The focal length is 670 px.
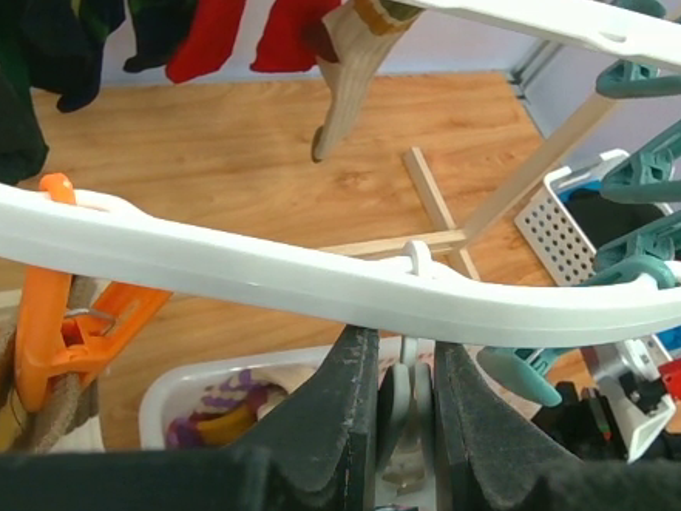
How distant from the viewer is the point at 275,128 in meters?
0.775

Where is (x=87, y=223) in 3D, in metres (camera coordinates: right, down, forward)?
(-0.045, -0.006, 0.125)

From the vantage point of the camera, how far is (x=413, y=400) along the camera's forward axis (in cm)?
12.9

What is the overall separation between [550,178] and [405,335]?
0.722m

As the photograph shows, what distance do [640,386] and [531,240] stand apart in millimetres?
500

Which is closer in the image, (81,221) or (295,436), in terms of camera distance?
(295,436)

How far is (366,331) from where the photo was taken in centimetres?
13.8

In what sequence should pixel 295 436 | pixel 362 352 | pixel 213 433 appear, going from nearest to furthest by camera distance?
1. pixel 295 436
2. pixel 362 352
3. pixel 213 433

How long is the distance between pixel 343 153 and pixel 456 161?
0.170m

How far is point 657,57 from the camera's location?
0.671ft

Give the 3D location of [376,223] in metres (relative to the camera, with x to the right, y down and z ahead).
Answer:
(0.042, -0.037, 0.766)

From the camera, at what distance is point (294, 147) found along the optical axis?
77.2cm

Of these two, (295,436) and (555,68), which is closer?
(295,436)

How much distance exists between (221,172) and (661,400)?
0.498 meters

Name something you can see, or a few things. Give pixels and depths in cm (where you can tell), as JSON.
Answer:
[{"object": "teal pegs", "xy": [644, 190], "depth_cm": 21.8}, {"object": "hanger", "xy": [210, 252]}]

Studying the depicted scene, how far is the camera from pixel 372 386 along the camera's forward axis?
11.0 cm

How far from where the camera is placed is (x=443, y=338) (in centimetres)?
13.2

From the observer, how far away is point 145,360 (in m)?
0.584
